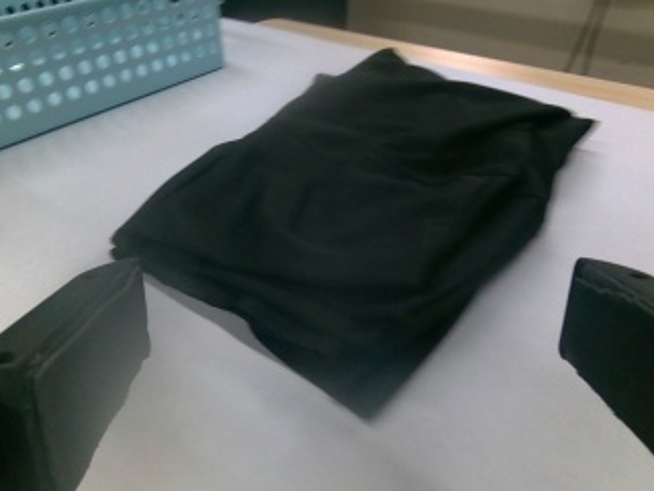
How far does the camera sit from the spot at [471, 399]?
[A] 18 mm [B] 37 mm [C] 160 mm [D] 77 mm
[C] 160 mm
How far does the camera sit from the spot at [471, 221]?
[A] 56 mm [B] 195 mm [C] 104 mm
[B] 195 mm
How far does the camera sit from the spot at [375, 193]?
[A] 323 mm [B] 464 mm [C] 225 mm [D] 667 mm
[C] 225 mm
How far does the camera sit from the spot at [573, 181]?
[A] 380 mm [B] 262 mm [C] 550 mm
[B] 262 mm
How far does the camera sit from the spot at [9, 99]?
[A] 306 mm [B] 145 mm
[A] 306 mm
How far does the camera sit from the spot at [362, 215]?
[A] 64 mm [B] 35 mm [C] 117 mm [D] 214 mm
[D] 214 mm
